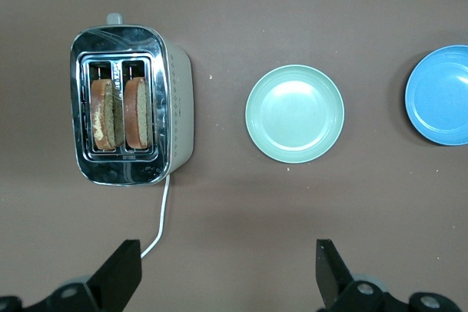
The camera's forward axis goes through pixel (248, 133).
### If the gripper's fingertips are the origin and the axes are the camera's (x right, y down, z forward), what are the slice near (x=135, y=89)'s coordinates in cm?
-14.9, -12.4, 25.3

### Measured from the gripper fingertips, where does the toaster sit? Use cm and the camera axes x right, y down, z forward, and give x, y, z.
-18.6, -18.3, 27.8

